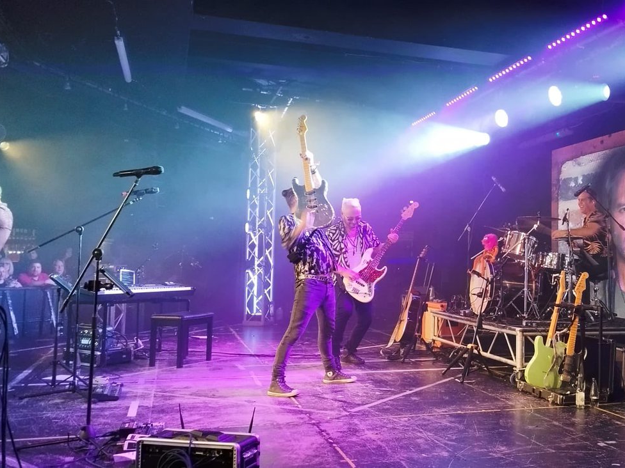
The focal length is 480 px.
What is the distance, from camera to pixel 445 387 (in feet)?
17.5

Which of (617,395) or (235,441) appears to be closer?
(235,441)

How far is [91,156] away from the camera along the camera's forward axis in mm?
11893

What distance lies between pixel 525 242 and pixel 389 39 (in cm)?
375

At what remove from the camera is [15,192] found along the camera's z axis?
1125cm

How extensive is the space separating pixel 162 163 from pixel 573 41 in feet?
32.2

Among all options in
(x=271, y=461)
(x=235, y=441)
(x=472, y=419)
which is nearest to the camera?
(x=235, y=441)

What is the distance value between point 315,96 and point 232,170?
360 centimetres

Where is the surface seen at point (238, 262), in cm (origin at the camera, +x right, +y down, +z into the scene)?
(-193, 75, 1260)

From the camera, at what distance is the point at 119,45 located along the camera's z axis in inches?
294

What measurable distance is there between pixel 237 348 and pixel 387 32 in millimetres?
5495

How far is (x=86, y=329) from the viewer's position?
6.30 metres

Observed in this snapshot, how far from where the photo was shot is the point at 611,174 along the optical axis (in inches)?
314

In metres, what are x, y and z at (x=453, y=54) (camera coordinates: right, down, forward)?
(2.35, -3.00, 7.93)

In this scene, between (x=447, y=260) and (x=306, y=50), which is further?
(x=447, y=260)

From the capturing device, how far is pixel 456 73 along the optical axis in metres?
8.79

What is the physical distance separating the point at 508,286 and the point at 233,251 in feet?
24.5

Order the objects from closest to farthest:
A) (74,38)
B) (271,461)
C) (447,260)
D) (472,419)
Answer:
(271,461) < (472,419) < (74,38) < (447,260)

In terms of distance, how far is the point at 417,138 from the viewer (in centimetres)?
1141

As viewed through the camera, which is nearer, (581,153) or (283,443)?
(283,443)

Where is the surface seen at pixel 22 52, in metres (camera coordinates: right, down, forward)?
(-4.71, -2.95, 7.92)

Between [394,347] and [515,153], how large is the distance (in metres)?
5.36

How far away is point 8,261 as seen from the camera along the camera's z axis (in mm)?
9748
